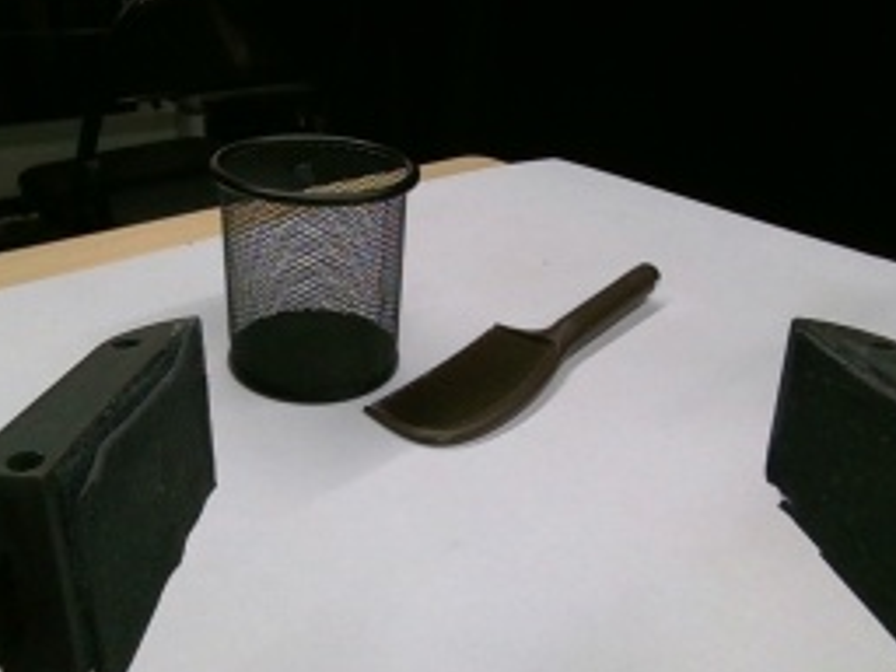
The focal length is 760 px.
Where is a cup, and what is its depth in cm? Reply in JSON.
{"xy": [288, 260], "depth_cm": 31.0}
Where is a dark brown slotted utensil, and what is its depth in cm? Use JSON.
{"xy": [463, 400], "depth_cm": 34.8}
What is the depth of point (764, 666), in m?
0.240
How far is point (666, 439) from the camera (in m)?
0.344
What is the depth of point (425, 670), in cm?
22.9
